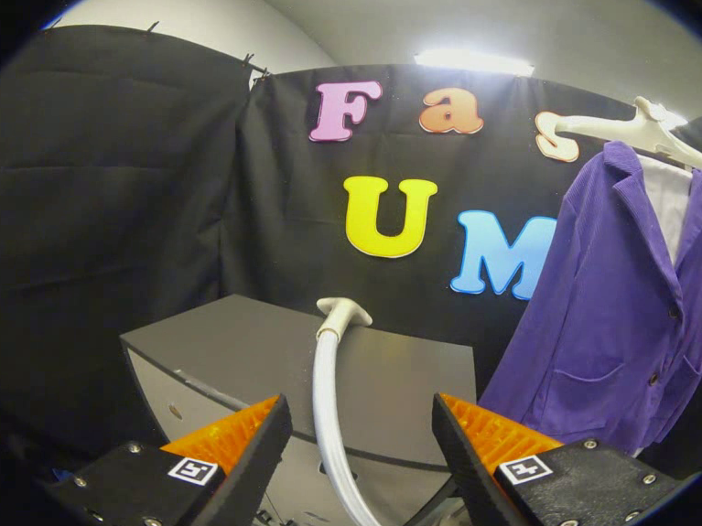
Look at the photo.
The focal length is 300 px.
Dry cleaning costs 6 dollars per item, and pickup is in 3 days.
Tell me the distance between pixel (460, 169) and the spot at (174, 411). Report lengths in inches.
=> approximately 40.4 in
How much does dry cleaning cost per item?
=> 6 dollars
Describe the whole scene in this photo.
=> A grey cabinet stands in front of a black cloth backdrop decorated with large colourful letters, and a purple jacket hangs on a pale hanger at the right. A white curved tube with a T-shaped end rises in front of the cabinet. The gripper's two black and orange fingers are visible at the bottom.
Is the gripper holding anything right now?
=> No, its jaws are open.
